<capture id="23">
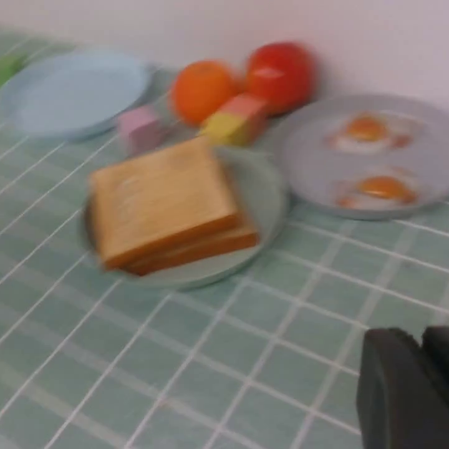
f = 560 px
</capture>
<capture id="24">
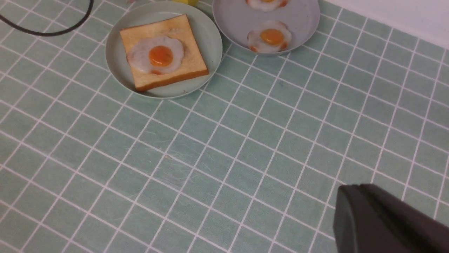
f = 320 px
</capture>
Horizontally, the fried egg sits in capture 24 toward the left.
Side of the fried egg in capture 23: right.
